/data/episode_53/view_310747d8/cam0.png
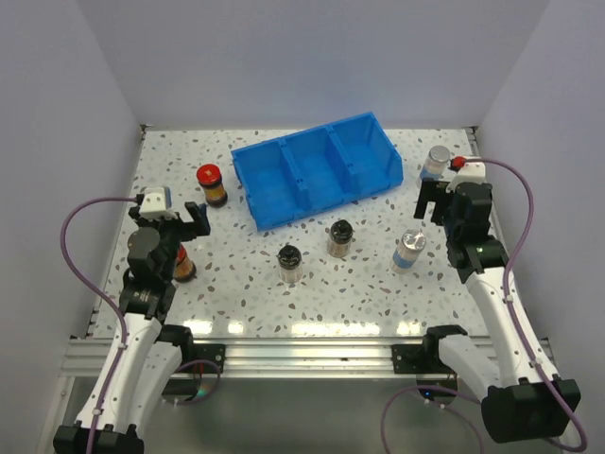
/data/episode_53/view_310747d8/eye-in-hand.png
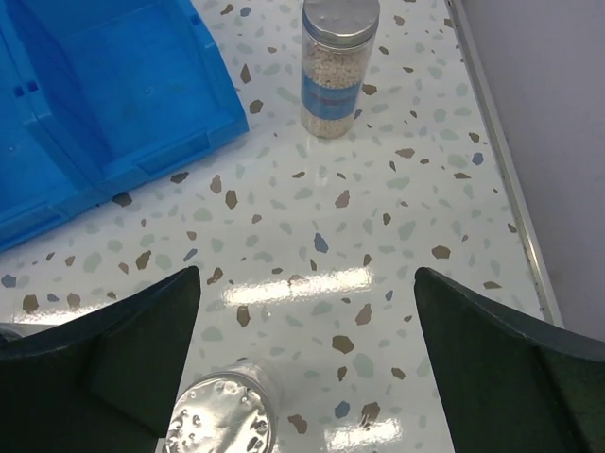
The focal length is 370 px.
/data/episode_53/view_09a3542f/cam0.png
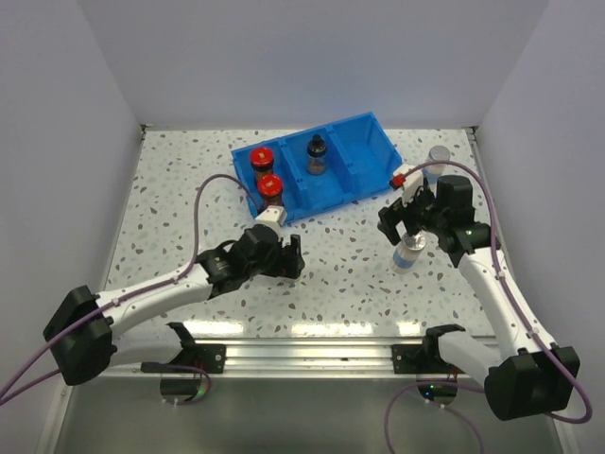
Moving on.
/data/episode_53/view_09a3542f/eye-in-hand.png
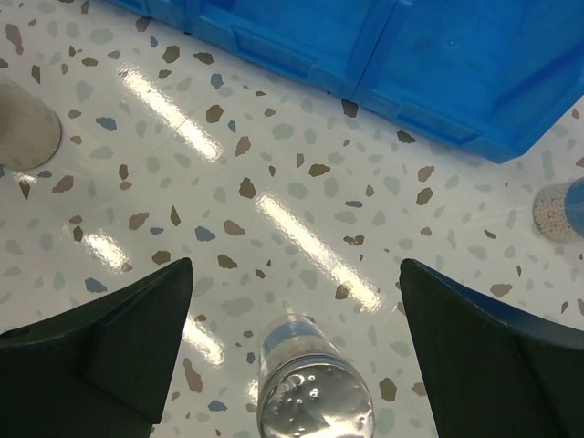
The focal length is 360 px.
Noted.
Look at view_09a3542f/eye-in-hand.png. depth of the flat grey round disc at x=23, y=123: 271 millimeters
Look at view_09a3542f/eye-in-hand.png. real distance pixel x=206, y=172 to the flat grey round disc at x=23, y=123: 142 millimeters
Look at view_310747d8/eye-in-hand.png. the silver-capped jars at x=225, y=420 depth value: 193 millimeters
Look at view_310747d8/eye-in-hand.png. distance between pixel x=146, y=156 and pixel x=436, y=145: 300 millimeters
